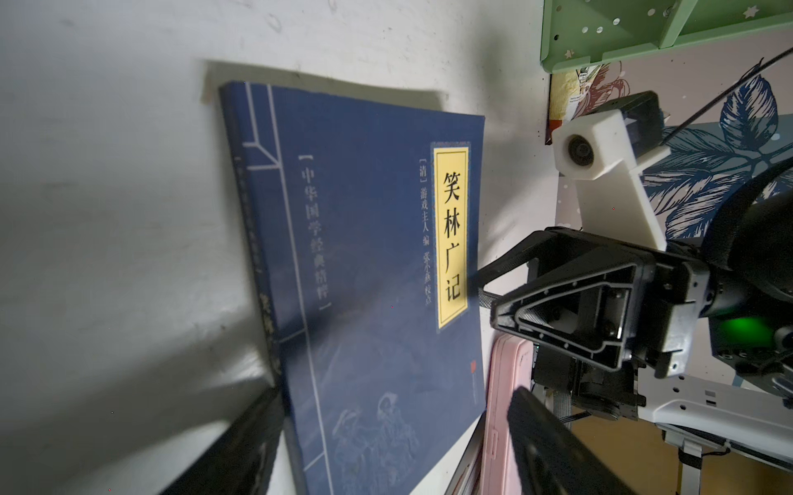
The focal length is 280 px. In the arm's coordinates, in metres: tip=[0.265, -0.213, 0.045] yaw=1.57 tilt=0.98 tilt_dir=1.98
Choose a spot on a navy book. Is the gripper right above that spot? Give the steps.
Navy book: pixel (359, 176)
Where the gripper would land: (340, 376)
Error right in the picture ≈ 0.008 m
Error up in the picture ≈ 0.071 m
Picture right, in the arm's axes = (cos(yaw), sin(yaw)) = (cos(1.57), sin(1.57)) = (0.001, 1.000)
Picture up, in the arm's axes = (-sin(yaw), cos(yaw)) = (-1.000, 0.001)
Move = error right × picture right + error up × picture up = 0.008 × (0.001, 1.000) + 0.071 × (-1.000, 0.001) = (-0.071, 0.008) m
Target = tip + move = (0.265, -0.213) + (-0.071, 0.008) = (0.194, -0.205) m
Distance to move = √((-0.071)² + 0.008²) = 0.071 m
Lined up (within 0.02 m)? 0.071 ≥ 0.02, so no
